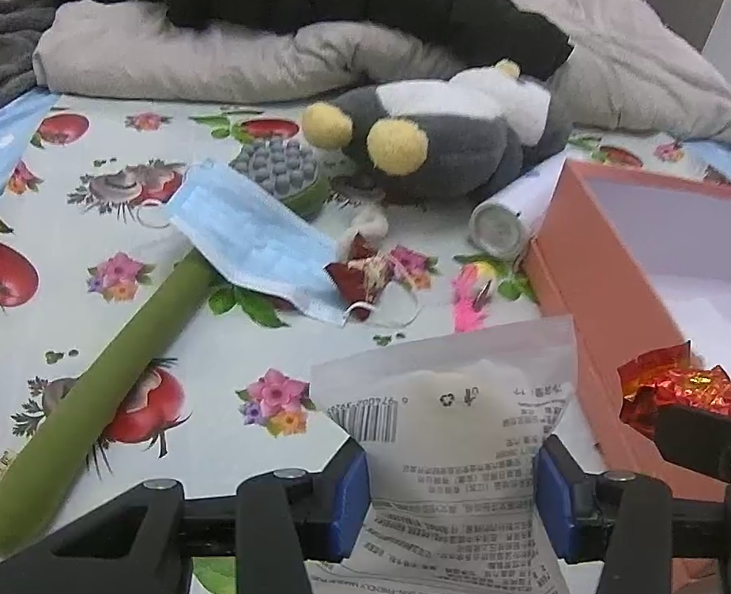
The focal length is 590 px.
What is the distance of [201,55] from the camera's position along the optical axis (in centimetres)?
72.4

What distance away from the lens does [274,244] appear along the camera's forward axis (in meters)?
0.51

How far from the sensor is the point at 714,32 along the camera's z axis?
5.689 ft

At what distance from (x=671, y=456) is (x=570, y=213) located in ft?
1.13

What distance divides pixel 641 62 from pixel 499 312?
2.484 feet

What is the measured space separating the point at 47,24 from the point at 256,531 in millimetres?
1012

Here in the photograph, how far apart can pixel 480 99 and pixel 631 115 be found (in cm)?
39.7

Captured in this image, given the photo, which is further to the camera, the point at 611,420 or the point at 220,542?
the point at 611,420

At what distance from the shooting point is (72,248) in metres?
0.49

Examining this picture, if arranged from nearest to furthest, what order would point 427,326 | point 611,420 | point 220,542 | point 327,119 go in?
point 220,542 < point 611,420 < point 427,326 < point 327,119

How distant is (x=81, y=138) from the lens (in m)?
0.61

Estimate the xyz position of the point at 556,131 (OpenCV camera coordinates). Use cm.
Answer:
(22.0, -19.6, 65.3)

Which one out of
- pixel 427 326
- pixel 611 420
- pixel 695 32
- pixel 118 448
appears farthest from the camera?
pixel 695 32

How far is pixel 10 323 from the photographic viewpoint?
0.41 metres

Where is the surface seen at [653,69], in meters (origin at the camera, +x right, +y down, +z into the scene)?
(0.519, -0.431, 0.950)

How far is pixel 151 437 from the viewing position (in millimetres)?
368

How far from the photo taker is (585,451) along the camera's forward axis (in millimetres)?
404

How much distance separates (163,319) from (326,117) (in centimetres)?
27.1

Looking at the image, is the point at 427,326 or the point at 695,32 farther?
the point at 695,32

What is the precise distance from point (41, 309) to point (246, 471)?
0.22 m

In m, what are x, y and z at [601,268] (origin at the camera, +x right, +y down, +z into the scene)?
(0.178, -0.022, 0.425)

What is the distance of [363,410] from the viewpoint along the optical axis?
14.6cm

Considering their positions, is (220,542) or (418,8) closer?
(220,542)
